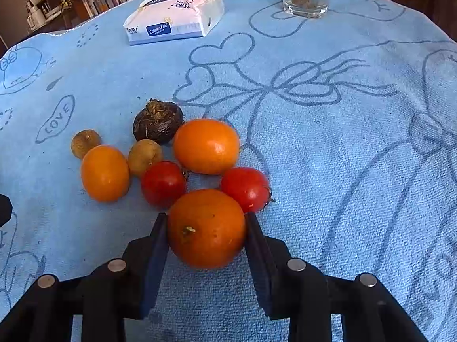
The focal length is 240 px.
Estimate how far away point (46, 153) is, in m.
0.23
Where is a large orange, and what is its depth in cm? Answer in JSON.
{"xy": [205, 223], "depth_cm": 10.0}
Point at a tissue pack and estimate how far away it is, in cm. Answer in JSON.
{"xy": [189, 14], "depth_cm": 26.2}
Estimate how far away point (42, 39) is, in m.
0.44
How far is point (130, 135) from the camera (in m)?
0.21
